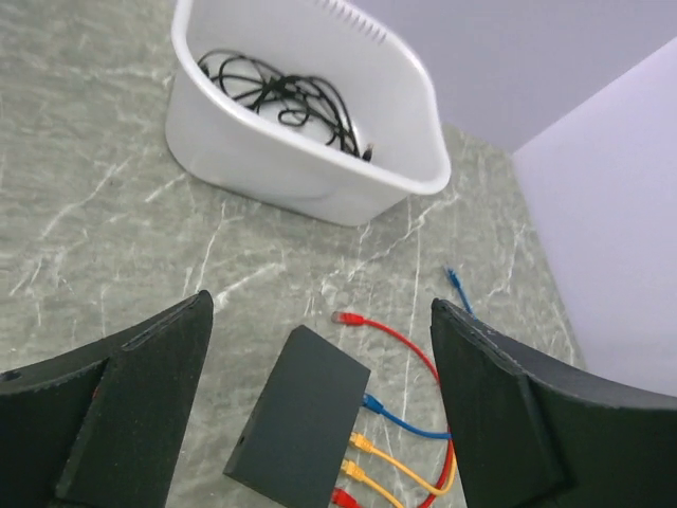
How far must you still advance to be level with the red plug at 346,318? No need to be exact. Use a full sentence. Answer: Measured along the approach axis, the fingertips are short of the red plug at 346,318 by 0.18 meters.
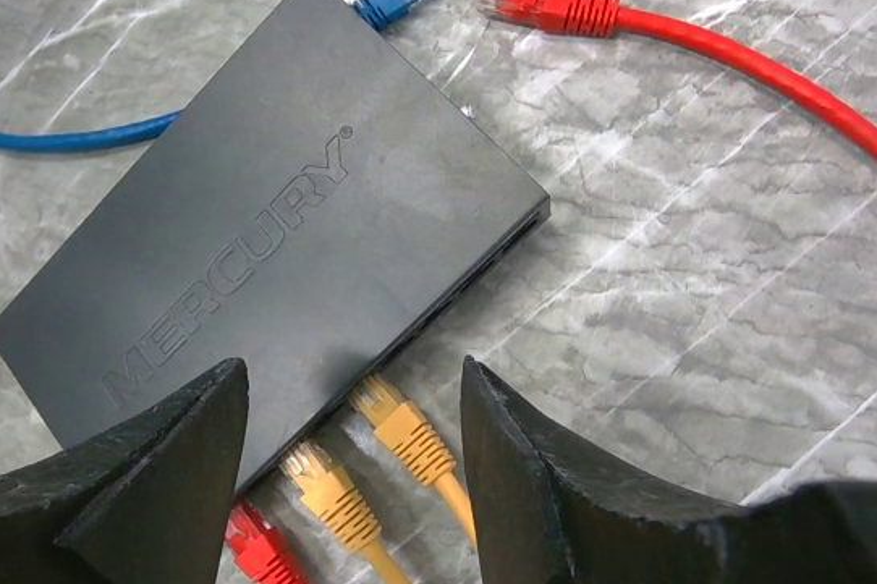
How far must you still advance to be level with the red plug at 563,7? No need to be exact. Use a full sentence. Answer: Measured along the approach axis, the fingertips are short of the red plug at 563,7 by 0.11 meters.
